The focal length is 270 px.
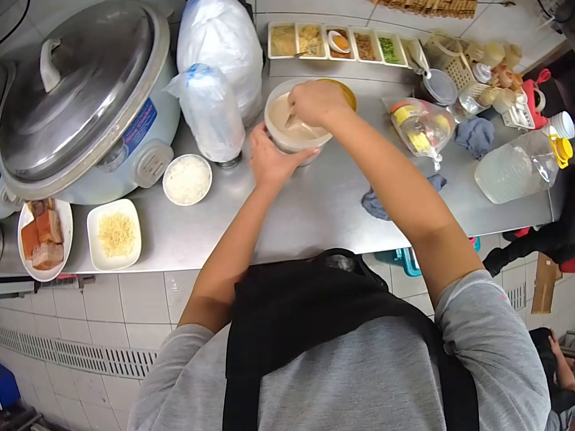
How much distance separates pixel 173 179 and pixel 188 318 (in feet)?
0.948

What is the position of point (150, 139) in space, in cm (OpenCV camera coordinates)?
(-27.1, -14.9, 47.5)

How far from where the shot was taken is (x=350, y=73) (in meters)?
0.683

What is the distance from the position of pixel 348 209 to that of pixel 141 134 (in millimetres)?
464

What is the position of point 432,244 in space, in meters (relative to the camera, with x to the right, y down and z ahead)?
(0.173, 0.035, 0.295)

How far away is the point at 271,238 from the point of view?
1.948ft

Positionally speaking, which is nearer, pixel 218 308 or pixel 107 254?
pixel 218 308

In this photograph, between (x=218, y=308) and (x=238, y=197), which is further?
(x=238, y=197)

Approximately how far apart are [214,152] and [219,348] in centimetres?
34.7

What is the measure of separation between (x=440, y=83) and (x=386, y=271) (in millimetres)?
908

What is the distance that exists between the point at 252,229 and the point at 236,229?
2.6 cm

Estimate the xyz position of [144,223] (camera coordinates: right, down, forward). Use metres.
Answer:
(-0.316, 0.017, 0.543)

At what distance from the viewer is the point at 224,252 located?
406 mm

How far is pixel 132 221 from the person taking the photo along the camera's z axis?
1.817ft

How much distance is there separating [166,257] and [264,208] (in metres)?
0.269

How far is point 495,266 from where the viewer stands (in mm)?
1030

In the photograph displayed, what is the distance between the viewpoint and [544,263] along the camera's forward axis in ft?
4.798

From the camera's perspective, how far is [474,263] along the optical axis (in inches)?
10.46

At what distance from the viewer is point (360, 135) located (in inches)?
13.32

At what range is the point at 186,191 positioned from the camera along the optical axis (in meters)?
0.524
